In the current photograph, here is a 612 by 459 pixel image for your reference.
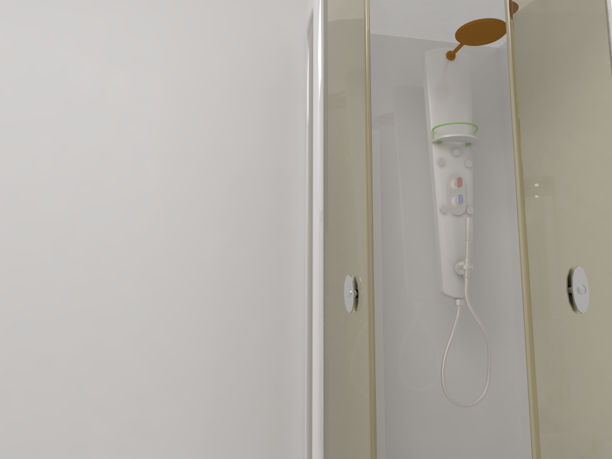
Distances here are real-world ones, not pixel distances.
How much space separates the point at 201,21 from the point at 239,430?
1568mm

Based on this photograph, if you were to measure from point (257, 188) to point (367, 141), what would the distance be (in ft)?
2.12

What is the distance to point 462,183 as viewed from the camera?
6.39 ft

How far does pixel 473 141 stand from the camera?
6.48 ft

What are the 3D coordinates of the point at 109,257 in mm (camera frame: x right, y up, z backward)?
(-702, -101, -1895)

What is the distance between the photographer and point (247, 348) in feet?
6.37

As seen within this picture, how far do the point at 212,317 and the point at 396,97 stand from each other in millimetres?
1156

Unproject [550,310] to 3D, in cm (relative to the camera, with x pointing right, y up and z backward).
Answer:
(57, -19, -123)

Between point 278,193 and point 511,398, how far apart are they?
122 cm

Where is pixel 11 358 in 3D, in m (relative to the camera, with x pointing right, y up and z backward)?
(-0.99, -0.43, -1.78)

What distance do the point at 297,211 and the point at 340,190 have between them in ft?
1.58

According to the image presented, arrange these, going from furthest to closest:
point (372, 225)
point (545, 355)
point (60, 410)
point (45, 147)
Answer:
point (45, 147) → point (60, 410) → point (372, 225) → point (545, 355)

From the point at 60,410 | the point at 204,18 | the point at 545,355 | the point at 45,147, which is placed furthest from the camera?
the point at 204,18

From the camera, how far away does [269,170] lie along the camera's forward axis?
206 centimetres

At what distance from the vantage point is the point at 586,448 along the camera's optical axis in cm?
118

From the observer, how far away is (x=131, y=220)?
1.93 m

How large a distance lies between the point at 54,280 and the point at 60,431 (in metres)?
0.51

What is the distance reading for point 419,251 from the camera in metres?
2.11

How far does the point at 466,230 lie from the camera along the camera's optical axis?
1.86 m

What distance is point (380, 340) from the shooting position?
2.02 meters

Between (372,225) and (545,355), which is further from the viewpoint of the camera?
(372,225)

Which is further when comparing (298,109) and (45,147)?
(298,109)

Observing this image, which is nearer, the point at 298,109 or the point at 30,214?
the point at 30,214
